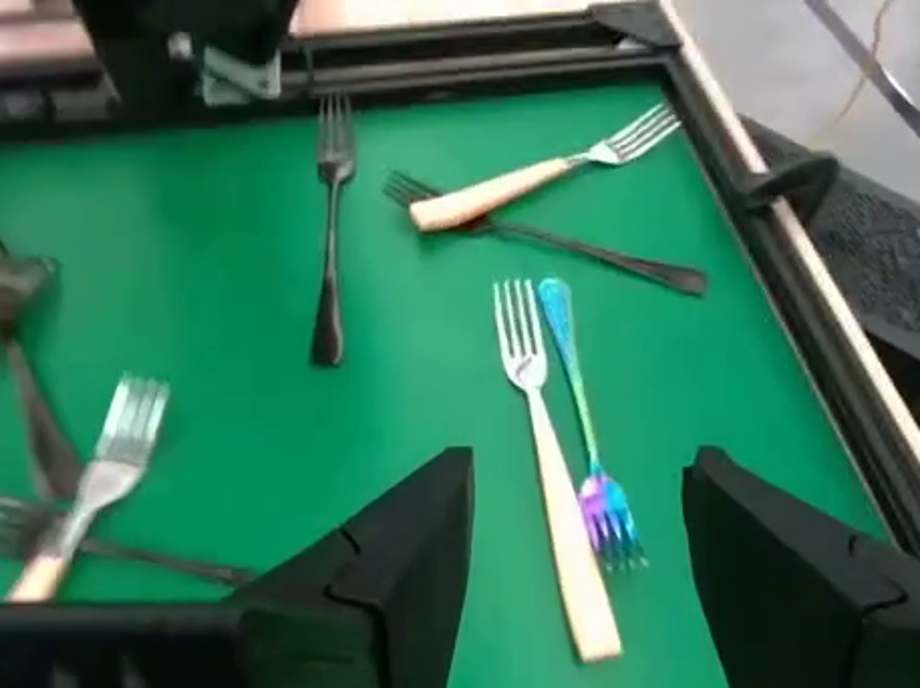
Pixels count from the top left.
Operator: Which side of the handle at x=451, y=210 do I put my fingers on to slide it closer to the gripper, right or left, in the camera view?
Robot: left
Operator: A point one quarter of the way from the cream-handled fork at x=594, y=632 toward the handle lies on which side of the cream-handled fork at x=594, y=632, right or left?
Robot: left
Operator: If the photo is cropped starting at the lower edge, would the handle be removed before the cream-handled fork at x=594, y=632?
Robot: no
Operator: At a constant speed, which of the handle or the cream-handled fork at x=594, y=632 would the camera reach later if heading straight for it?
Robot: the handle
